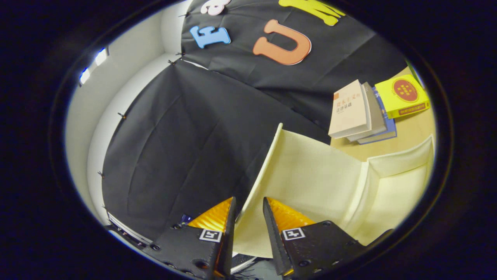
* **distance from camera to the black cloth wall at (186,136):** 780mm
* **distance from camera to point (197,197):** 721mm
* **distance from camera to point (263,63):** 649mm
